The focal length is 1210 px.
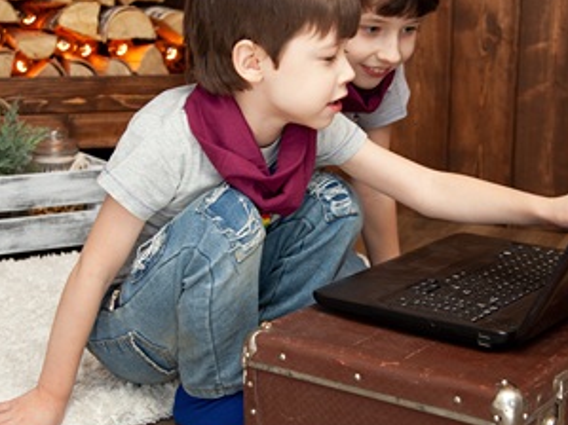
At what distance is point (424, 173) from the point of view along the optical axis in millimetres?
1765

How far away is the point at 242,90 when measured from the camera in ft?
5.26

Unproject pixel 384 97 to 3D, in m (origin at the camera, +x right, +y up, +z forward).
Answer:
(0.18, 0.20, 2.13)

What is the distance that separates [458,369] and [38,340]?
0.84 metres

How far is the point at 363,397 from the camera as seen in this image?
4.52ft

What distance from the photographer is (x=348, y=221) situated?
1.77 m

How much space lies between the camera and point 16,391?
68.7 inches

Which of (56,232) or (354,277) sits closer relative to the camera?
(354,277)

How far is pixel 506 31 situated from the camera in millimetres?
2779

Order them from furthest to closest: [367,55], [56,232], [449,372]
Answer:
[56,232], [367,55], [449,372]

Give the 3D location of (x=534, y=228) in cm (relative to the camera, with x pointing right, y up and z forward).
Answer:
(59, -4, 282)

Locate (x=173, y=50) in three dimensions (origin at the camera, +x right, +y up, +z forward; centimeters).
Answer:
(-27, 40, 302)

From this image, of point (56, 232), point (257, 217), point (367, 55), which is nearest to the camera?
point (257, 217)

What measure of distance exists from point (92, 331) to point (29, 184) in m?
0.88

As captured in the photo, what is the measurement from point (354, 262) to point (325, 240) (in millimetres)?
236

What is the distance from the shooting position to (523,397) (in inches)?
50.6

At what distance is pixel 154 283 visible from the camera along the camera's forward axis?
1.58 metres

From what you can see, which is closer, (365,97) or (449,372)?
(449,372)

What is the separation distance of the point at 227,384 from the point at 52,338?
0.24 meters

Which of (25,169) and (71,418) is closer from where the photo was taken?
(71,418)

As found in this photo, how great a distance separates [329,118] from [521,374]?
0.46 m

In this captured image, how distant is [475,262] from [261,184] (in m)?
0.33

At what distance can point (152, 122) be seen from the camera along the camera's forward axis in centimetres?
160
